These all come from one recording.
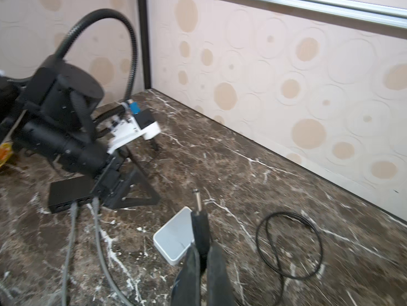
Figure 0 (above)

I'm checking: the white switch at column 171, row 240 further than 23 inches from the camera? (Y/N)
N
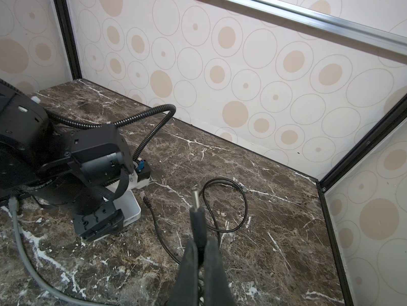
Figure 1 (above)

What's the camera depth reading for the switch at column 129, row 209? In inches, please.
15.2 inches
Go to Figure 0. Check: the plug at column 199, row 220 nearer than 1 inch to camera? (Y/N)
N
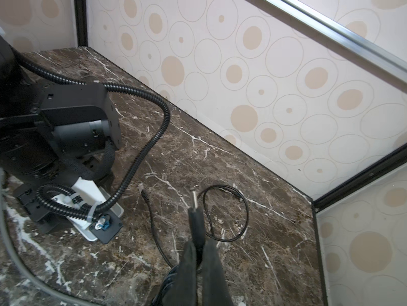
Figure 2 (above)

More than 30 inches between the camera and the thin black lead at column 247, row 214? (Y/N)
N
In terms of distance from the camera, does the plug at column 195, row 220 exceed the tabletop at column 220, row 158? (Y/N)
N
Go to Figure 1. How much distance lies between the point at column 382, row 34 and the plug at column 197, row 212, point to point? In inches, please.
24.3 inches
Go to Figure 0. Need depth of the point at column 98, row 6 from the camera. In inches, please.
25.6 inches
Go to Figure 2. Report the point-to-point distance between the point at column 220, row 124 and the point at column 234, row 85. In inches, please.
6.3 inches
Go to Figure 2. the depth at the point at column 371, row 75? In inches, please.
18.2 inches
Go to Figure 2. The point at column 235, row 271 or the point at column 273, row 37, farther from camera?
The point at column 273, row 37
